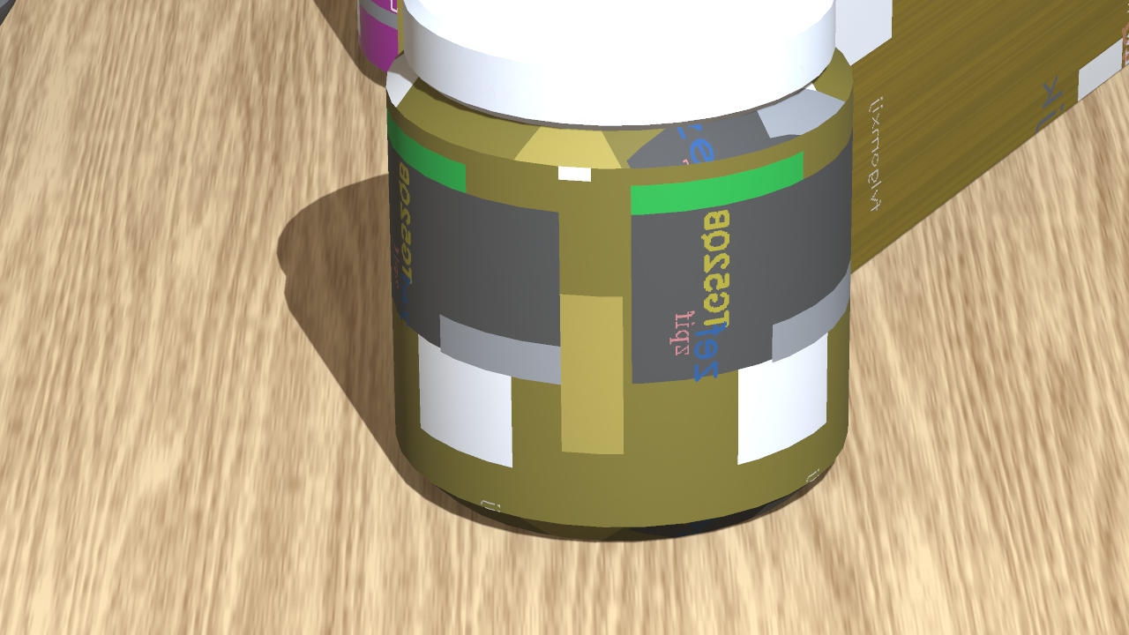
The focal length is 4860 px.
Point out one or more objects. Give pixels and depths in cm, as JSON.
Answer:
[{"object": "jar", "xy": [620, 257], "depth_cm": 88.9}]

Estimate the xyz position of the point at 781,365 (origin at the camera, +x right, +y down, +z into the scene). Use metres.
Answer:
(0.041, 0.009, 0.911)

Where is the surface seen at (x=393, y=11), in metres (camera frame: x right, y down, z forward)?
(-0.039, -0.070, 1.112)

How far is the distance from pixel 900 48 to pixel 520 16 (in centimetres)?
15.3

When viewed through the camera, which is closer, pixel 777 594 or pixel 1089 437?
pixel 777 594

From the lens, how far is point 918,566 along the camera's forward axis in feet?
2.983

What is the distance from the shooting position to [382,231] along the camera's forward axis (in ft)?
3.455

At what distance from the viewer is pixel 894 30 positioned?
1.022m

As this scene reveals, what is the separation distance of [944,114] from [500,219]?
0.187m

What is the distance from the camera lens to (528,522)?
0.918m

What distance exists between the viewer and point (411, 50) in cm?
90.6

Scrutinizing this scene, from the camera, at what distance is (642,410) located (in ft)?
2.959

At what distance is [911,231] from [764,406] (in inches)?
5.84

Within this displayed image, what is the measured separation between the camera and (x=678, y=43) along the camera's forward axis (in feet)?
2.896

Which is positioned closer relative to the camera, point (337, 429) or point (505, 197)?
point (505, 197)

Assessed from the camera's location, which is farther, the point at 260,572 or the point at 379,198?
the point at 379,198

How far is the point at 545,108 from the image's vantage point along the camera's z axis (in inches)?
34.76

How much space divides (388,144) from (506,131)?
0.132 ft
